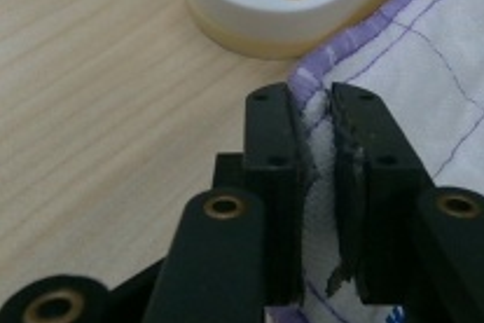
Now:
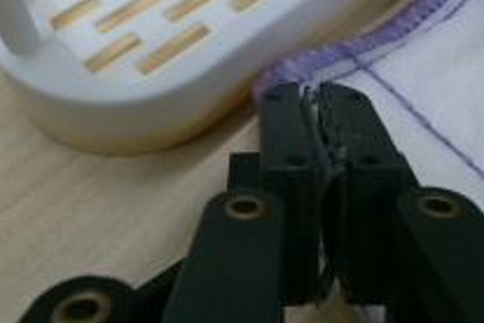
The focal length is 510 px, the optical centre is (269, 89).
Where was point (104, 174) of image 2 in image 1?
[265, 70]
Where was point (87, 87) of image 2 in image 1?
[268, 2]
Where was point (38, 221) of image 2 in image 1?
[227, 96]
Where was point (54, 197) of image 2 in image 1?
[235, 83]
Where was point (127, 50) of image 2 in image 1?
out of view
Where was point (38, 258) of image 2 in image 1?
[231, 117]
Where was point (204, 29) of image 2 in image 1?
out of view
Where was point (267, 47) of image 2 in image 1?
out of view
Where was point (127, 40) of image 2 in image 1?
out of view
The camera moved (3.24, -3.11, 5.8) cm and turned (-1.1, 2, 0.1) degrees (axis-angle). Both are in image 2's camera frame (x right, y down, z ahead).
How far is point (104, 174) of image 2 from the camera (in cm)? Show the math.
Same point in image 1: (265, 70)
Lens distortion: small
With the camera's turn undone = (265, 70) rotated by (1.1, -2, -0.1) degrees = (247, 60)
Disparity in x = 247 - 104 = 143 px
Pixels from centre = 247 - 269 = -22 px
Depth = (focal length * move right - pixels from centre * move ahead) / disparity = (510 * 3.24 - (-22) * 5.8) / 143 = (1652.4 - (-127.6)) / 143 = 1780 / 143 = 12.4 cm
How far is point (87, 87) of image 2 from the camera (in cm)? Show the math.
Same point in image 1: (268, 2)
Lens distortion: small
With the camera's turn undone = (268, 2) rotated by (1.1, -2, -0.1) degrees = (250, -8)
Disparity in x = 250 - 87 = 163 px
Pixels from centre = 250 - 269 = -19 px
Depth = (focal length * move right - pixels from centre * move ahead) / disparity = (510 * 3.24 - (-19) * 5.8) / 163 = (1652.4 - (-110.2)) / 163 = 1762.6 / 163 = 10.8 cm
